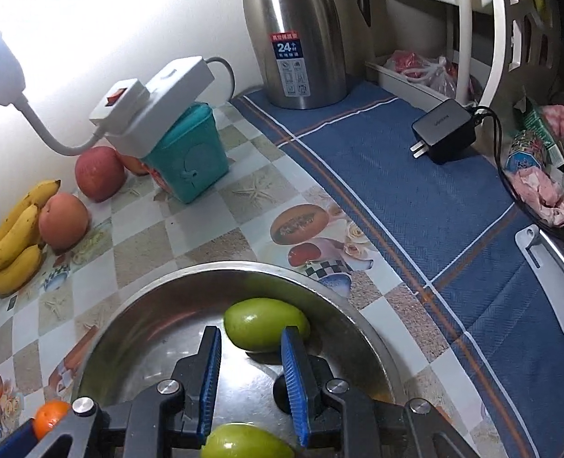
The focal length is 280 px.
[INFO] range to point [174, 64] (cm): 23
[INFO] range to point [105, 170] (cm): 31
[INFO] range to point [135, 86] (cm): 18
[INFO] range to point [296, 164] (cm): 29
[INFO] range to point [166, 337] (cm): 19
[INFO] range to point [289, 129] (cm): 34
